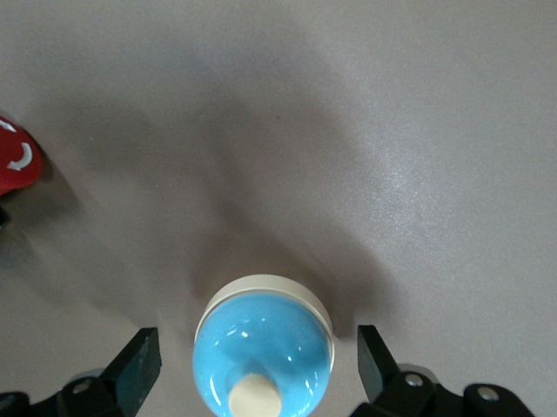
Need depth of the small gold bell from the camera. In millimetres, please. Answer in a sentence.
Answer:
I can't spot any small gold bell.
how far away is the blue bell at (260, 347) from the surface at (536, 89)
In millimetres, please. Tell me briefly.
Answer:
Around 143 mm.
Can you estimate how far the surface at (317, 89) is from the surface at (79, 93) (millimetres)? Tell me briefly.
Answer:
Just about 97 mm.
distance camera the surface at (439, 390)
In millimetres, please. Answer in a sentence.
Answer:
I'd say 104 mm.
